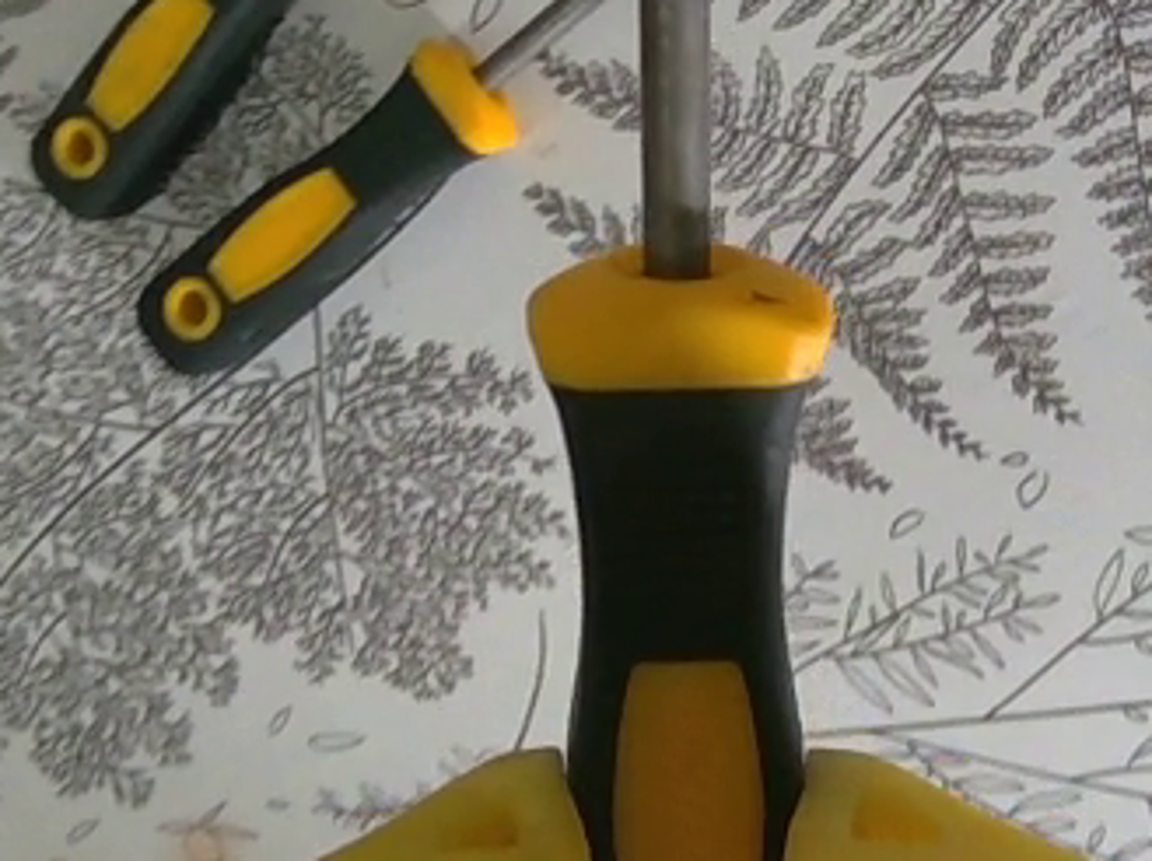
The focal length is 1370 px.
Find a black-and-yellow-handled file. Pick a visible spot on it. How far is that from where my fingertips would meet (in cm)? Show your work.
Where the fingertips would meet: pixel (682, 834), depth: about 9.3 cm
Black-and-yellow-handled file: pixel (299, 236), depth: about 18.0 cm
Forward = object depth - fingertip depth = 18.0 - 9.3 = 8.7 cm
Right of the fingertips: about -4.9 cm
Down from the fingertips: about -4.6 cm
Straight-line distance = sqrt(forward^2 + right^2 + down^2) = sqrt(8.7^2 + (-4.9)^2 + (-4.6)^2) = 11.0 cm
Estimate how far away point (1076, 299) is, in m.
0.169
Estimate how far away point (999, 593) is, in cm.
17.8
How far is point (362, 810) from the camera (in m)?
0.210
